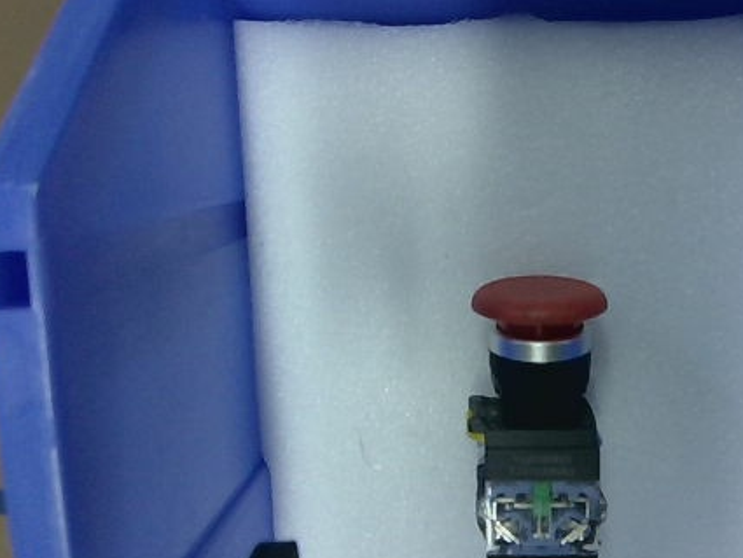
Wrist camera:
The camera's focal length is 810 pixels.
the red-capped button at pixel <544, 306> real-world length: 3.6 centimeters
the white foam at pixel <427, 161> depth value: 24.5 centimeters
spatial distance the white foam at pixel <427, 161> to the red-capped button at pixel <544, 306>: 6.2 centimeters
